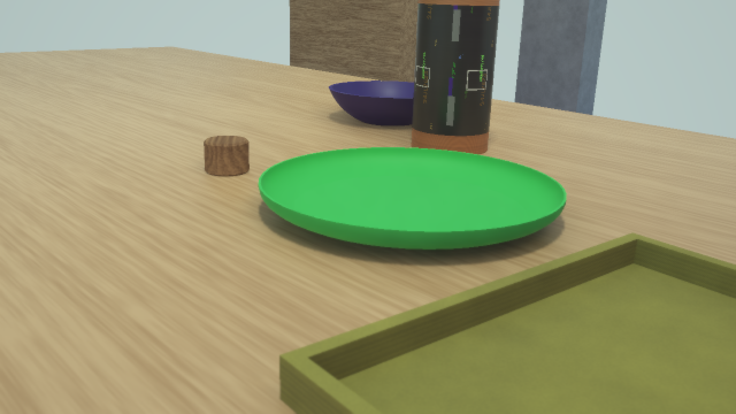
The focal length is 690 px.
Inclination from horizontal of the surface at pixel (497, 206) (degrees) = 0
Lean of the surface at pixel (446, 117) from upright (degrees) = 0
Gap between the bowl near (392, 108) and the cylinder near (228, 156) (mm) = 154
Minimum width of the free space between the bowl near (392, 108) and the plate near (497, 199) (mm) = 130
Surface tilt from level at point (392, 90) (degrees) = 58
